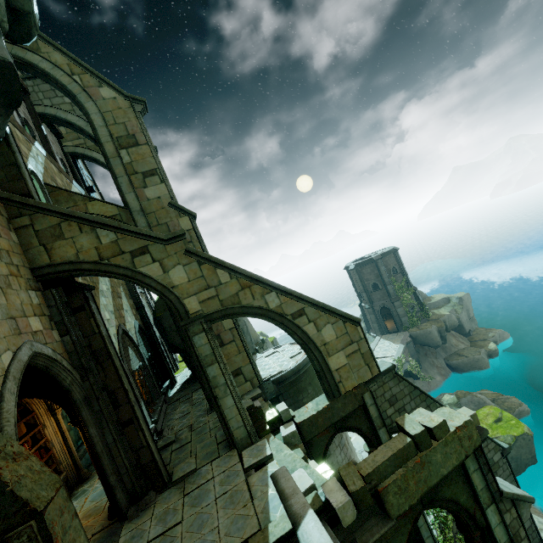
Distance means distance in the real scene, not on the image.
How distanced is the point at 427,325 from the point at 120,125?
1350 inches

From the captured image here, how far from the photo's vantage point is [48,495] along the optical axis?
4.59 meters

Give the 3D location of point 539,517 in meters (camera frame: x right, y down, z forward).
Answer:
(14.42, 13.28, 14.62)

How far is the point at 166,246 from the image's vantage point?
9.22m

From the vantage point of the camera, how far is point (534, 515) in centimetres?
1477

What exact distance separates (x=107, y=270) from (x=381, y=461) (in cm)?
918

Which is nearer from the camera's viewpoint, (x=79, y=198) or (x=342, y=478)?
(x=342, y=478)

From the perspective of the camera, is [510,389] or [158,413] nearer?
[158,413]

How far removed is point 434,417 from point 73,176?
25345 mm

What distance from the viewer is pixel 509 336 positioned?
32.1 m

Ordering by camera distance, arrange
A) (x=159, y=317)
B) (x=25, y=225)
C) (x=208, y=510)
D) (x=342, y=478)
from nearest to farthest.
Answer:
(x=342, y=478)
(x=208, y=510)
(x=25, y=225)
(x=159, y=317)

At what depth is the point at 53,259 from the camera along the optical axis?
326 inches

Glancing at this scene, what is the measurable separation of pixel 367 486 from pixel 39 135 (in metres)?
22.4

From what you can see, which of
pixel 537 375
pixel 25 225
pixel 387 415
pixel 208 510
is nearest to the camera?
pixel 208 510

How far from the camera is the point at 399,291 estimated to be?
33.7 meters

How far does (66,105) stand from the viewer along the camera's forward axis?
54.5ft

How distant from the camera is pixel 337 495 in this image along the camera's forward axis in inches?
224

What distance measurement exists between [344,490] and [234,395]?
14.5 feet

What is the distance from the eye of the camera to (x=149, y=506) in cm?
805

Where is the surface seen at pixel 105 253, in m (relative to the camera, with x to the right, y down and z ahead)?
(-5.31, -0.58, 8.69)

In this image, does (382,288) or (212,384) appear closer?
(212,384)

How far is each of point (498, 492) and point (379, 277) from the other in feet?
93.8

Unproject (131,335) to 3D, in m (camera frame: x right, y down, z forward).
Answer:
(-8.09, 3.71, 15.74)
